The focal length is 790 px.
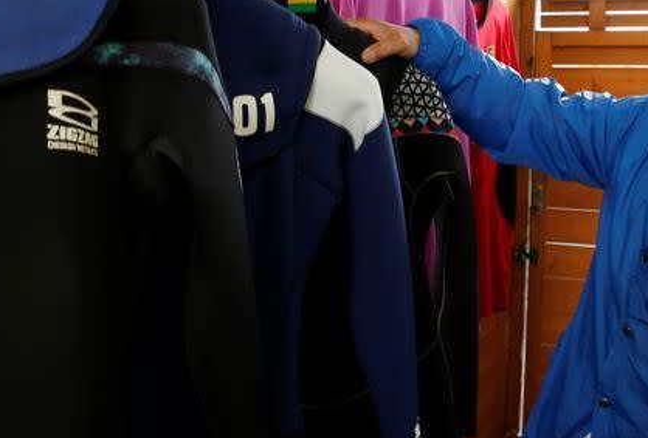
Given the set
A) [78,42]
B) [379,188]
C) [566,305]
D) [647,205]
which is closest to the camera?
[78,42]

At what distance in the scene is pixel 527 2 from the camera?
295 centimetres

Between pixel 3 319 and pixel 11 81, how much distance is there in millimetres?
220

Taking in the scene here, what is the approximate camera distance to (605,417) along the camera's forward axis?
1322 millimetres

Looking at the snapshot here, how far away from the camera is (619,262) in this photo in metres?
1.32

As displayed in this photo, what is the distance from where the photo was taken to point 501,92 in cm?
146

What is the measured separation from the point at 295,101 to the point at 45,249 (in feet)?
1.36

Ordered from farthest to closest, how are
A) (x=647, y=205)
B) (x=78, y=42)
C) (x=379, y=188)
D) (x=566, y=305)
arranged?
(x=566, y=305)
(x=647, y=205)
(x=379, y=188)
(x=78, y=42)

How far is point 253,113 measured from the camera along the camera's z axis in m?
1.05

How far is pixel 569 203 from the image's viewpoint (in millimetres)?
2998

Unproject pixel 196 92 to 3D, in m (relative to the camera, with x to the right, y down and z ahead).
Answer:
(-0.13, -0.13, 0.83)

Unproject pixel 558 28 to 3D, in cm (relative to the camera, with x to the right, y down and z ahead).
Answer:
(90, -73, 295)

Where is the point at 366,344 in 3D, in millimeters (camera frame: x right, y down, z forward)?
(62, 179, 1131)

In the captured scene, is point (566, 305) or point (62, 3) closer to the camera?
point (62, 3)

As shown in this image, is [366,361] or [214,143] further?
[366,361]

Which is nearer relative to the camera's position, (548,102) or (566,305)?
(548,102)

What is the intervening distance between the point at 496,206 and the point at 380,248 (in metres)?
1.48

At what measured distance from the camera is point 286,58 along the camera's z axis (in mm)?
1059

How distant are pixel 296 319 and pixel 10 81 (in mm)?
533

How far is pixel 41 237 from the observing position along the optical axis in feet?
2.52

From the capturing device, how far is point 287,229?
1.09 metres

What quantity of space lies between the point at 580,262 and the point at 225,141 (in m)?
2.44

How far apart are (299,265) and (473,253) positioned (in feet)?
2.11
